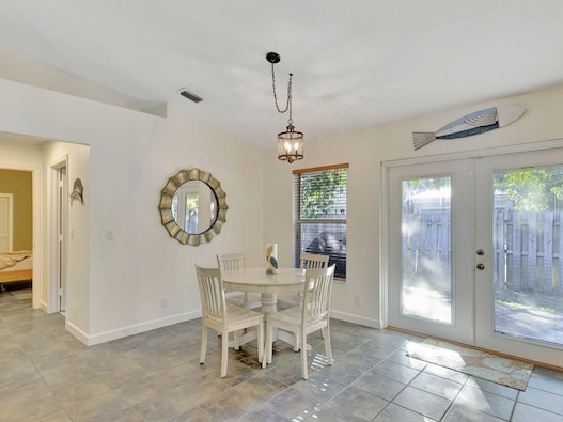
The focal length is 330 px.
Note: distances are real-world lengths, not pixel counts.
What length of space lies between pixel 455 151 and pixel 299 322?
2.43 m

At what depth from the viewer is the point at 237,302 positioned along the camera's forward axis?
397cm

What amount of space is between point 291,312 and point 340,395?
863mm

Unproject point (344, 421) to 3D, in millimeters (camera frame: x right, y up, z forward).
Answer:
(422, -1417, 2249)

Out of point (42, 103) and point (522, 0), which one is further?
point (42, 103)

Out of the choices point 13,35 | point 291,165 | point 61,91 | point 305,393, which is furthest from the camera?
point 291,165

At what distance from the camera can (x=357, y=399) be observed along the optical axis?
2.53 meters

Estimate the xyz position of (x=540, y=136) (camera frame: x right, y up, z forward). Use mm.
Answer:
(2355, 683, 3078)

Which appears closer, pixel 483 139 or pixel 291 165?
pixel 483 139

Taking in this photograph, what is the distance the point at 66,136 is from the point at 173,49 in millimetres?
1463

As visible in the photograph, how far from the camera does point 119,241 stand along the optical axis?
3.78 m

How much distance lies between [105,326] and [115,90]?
2771mm

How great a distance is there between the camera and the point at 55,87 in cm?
367

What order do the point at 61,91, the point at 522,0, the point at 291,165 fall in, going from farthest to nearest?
the point at 291,165 > the point at 61,91 > the point at 522,0

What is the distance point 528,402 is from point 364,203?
2415 mm

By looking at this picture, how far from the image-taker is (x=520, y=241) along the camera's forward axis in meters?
3.26

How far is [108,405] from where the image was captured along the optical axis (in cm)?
241

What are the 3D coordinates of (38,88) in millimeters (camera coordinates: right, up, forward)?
(-2417, 1224, 3231)

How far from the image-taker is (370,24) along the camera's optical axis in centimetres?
242

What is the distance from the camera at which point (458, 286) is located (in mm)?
3628

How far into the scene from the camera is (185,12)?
99.9 inches

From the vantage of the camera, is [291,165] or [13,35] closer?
[13,35]

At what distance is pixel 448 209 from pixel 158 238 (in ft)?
11.3
